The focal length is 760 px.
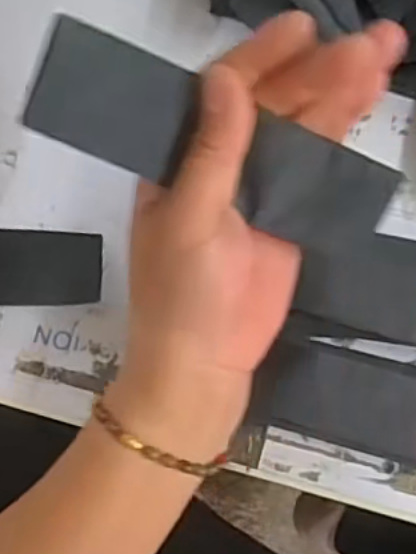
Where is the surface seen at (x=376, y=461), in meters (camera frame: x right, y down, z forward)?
(0.104, 0.116, 0.479)

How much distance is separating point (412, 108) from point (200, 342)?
29.1 cm

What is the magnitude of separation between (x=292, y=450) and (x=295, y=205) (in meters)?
0.215

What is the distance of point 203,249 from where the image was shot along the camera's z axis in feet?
0.957

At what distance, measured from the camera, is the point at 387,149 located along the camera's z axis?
519mm

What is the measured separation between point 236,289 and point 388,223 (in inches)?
8.96

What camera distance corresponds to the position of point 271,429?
18.89 inches

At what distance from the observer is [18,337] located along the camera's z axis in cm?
48.5

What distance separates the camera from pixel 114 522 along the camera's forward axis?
1.056 ft

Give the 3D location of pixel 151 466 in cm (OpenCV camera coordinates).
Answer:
(-2.4, 8.1, 31.7)

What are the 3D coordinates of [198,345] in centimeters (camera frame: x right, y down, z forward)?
(-0.4, 2.8, 30.5)

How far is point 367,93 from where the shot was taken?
0.303 m

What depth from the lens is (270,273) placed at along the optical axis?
32.2 centimetres

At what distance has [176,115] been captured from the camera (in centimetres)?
30.3

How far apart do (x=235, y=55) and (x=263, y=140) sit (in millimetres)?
33

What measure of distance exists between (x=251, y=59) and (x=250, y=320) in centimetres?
10.1

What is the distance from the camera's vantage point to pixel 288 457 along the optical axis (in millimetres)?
477

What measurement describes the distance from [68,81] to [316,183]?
0.342 feet
